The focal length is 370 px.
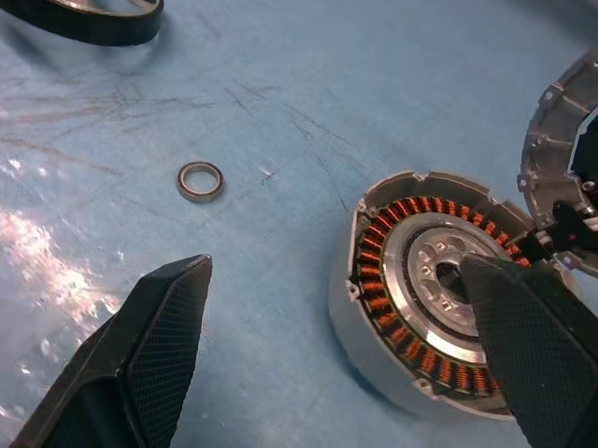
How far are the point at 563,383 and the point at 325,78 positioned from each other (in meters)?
0.205

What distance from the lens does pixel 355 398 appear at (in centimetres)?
13.9

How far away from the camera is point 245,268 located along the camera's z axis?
0.154 metres

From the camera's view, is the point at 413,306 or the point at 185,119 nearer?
the point at 413,306

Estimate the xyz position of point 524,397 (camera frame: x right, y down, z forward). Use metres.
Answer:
(0.046, 0.034, 0.073)

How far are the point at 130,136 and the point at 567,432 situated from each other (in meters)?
0.181

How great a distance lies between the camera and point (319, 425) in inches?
5.17

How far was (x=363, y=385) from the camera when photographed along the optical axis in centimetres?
14.2

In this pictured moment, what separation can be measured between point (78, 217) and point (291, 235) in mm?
87

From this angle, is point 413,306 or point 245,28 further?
point 245,28

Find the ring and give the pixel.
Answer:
(200, 182)

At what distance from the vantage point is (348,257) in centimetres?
13.6

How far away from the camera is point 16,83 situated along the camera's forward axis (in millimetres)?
171

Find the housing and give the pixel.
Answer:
(410, 372)

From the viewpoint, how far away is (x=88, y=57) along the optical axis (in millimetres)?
189

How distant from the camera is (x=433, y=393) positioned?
0.119m

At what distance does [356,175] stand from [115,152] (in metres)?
0.117

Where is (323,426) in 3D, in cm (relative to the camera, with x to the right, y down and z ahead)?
(1.1, 7.1, 13.2)

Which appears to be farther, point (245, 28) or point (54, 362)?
point (245, 28)
